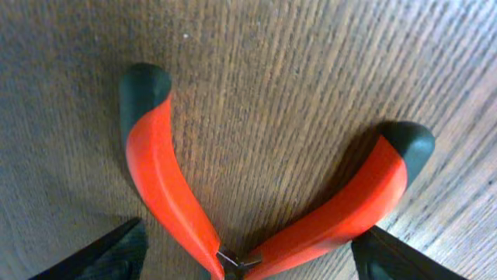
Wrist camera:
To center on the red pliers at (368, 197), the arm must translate right.
